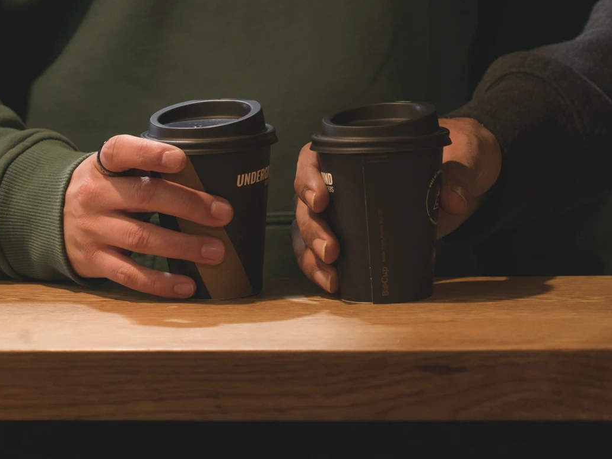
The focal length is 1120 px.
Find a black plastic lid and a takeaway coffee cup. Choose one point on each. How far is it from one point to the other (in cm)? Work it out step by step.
Black plastic lid: pixel (381, 129), depth ~ 64.6 cm
Takeaway coffee cup: pixel (383, 198), depth ~ 66.0 cm
Gap in the image plane ~ 4.0 cm
Depth gap = 66.0 - 64.6 = 1.4 cm
Straight-line distance = sqrt(gap in the image plane**2 + depth gap**2) = sqrt(4.0**2 + 1.4**2) = 4.2 cm
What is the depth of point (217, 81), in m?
0.903
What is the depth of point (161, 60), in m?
0.906
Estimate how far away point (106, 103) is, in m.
0.916
